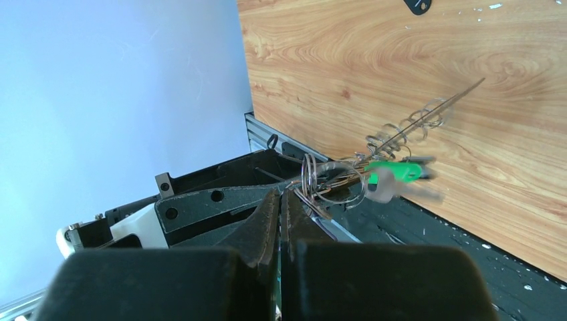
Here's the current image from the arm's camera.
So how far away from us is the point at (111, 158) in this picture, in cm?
The depth is 64.9cm.

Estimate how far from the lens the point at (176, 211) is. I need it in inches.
It's roughly 7.5in from the lens.

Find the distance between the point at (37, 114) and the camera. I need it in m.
It's about 0.558m away.

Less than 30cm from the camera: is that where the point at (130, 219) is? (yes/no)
yes

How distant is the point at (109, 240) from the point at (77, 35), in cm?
That's roughly 53.9cm.

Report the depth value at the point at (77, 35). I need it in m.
Roughly 0.546m.

